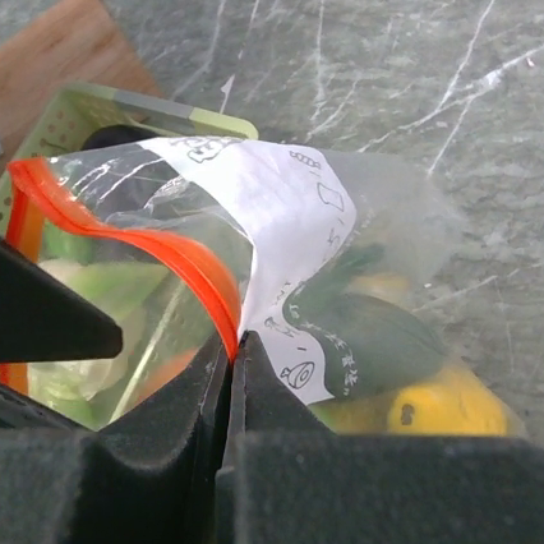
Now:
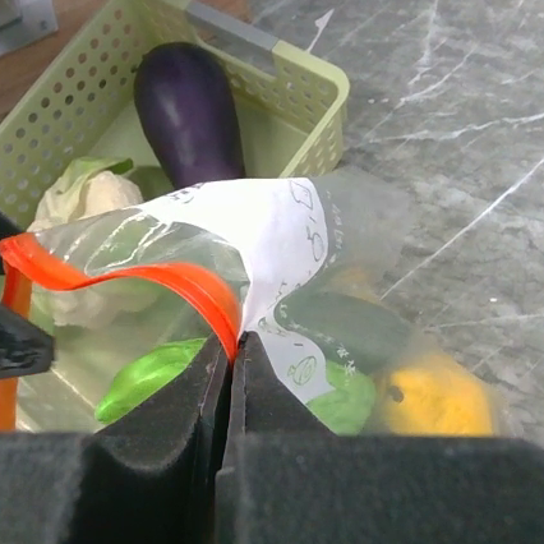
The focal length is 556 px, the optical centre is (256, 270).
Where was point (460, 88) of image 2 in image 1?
[355, 111]
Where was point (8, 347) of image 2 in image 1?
moved
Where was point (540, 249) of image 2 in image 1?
[458, 230]
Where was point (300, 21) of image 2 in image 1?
[208, 91]
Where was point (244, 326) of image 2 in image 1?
moved
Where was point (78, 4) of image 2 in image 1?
[17, 126]
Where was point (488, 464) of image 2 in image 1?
on the gripper
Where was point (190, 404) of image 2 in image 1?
on the gripper
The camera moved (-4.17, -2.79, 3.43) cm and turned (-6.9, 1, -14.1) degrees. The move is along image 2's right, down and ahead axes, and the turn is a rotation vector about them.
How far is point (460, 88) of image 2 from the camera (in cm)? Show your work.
Match in image 1: (355, 111)
Lens distortion: small
Without the rotation = (355, 111) rotated by (6.9, -1, 14.1) degrees = (394, 66)
Parallax in x = 394 - 460 = -66 px
Pixels from centre = 394 - 256 = 138 px
Depth = (focal length × move right - pixels from centre × move ahead) / parallax = (556 × (-4.17) - 138 × 3.43) / (-66) = (-2318.52 - 473.34) / (-66) = -2791.86 / (-66) = 42.3 cm
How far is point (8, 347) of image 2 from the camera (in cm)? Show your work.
Match in image 1: it moved, so can't triangulate
Depth by eye ≈ 18.5 cm
